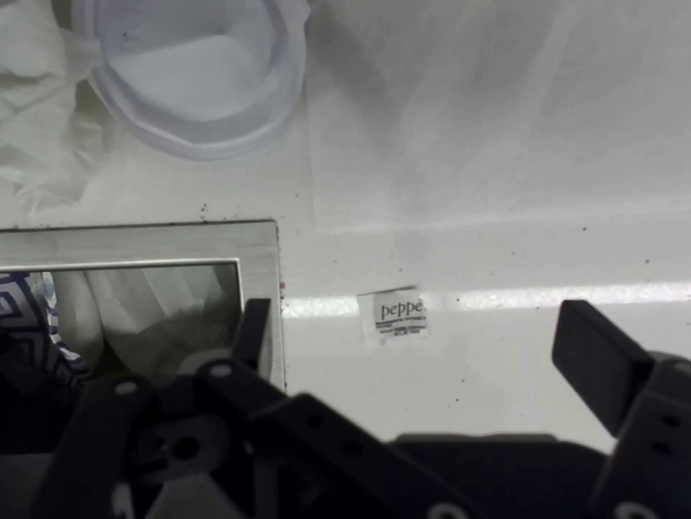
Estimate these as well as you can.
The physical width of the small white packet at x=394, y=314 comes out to 29 mm.
